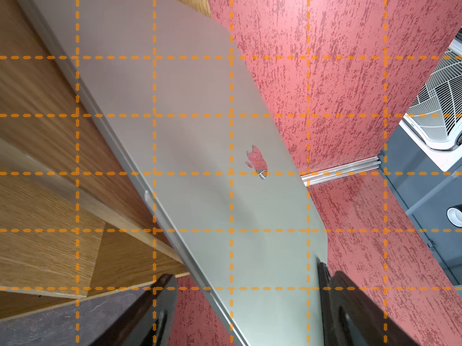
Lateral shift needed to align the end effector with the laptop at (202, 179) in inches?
Roughly 1.2 in to the left for the laptop at (202, 179).
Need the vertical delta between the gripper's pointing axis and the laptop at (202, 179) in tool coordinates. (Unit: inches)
The laptop at (202, 179) is 1.3 in up.
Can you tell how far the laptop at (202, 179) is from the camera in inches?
Maybe 4.5 in.
